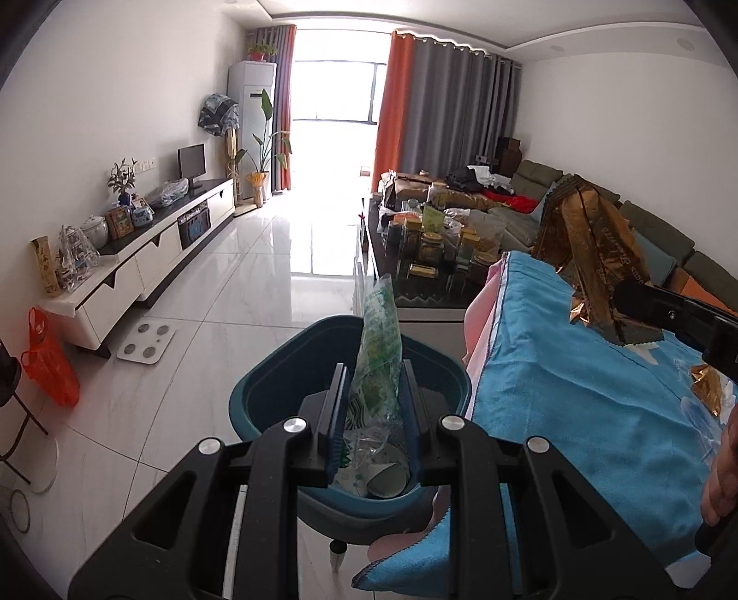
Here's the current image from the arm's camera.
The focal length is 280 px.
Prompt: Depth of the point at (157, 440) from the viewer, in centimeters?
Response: Around 67.0 centimeters

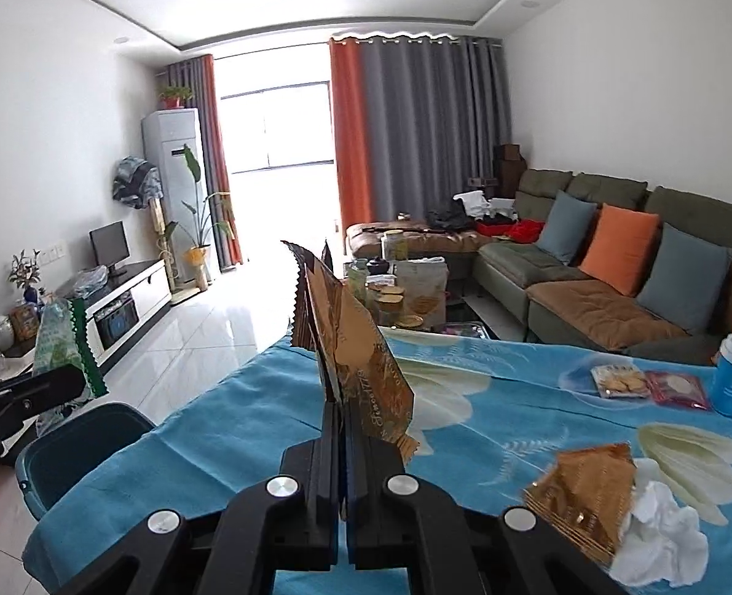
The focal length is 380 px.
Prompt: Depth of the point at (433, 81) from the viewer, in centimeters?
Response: Around 326.6 centimeters

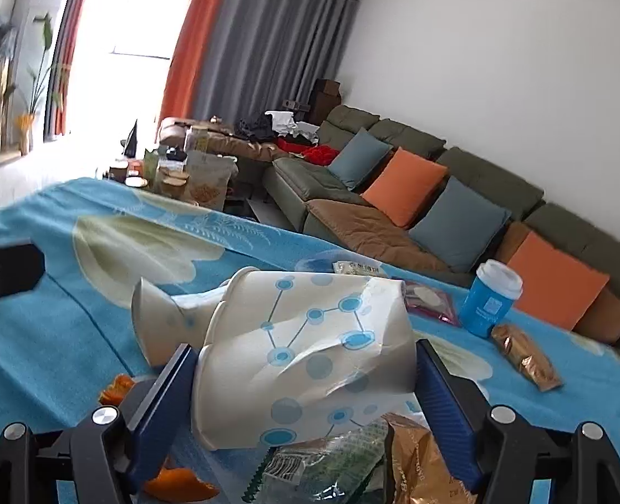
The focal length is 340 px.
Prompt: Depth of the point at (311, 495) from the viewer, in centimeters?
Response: Around 12.9 centimeters

